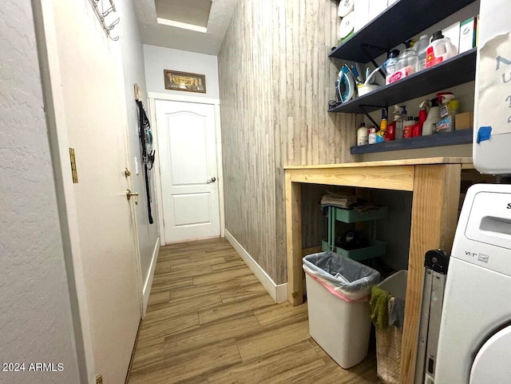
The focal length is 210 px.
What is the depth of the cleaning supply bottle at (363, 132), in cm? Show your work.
Endpoints: (362, 122), (362, 145)
Physical span ≈ 19.0 cm
Apparent span = 145 − 122 = 23 px
Distance = focal length × physical span / apparent span = 210 × 19.0 / 23 = 173.5 cm
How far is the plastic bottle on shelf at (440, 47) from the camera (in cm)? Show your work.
Endpoints: (439, 30), (439, 63)
Physical span ≈ 16.4 cm
Apparent span = 63 − 30 = 33 px
Distance = focal length × physical span / apparent span = 210 × 16.4 / 33 = 104.4 cm
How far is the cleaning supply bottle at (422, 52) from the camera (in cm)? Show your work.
Endpoints: (423, 34), (417, 71)
Physical span ≈ 21.5 cm
Apparent span = √((423 − 417)² + (71 − 34)²) = 37 px
Distance = focal length × physical span / apparent span = 210 × 21.5 / 37 = 122.0 cm
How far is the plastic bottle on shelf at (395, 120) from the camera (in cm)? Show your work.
Endpoints: (399, 105), (388, 141)
Physical span ≈ 26.7 cm
Apparent span = √((399 − 388)² + (141 − 105)²) = 38 px
Distance = focal length × physical span / apparent span = 210 × 26.7 / 38 = 147.6 cm
